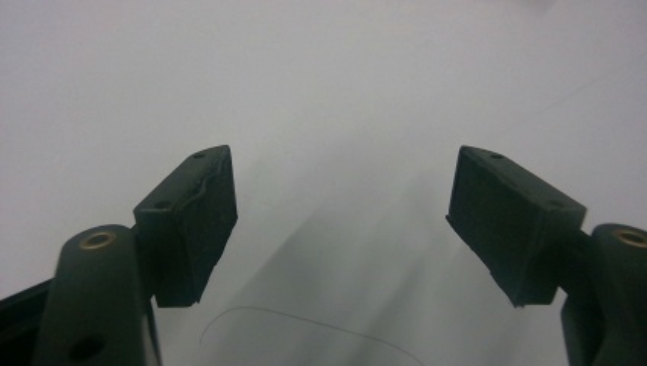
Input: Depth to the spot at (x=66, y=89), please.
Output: about 16.8 centimetres
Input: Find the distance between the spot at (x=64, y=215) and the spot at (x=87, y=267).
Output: about 9.0 centimetres
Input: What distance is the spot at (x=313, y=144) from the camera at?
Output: about 14.5 centimetres
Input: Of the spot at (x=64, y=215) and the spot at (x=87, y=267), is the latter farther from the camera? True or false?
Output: false
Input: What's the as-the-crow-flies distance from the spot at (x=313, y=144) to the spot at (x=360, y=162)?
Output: about 2.2 centimetres
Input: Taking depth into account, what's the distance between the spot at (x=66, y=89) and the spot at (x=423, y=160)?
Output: about 18.0 centimetres
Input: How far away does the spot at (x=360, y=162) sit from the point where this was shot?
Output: about 13.9 centimetres
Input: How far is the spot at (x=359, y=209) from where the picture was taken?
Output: about 12.8 centimetres
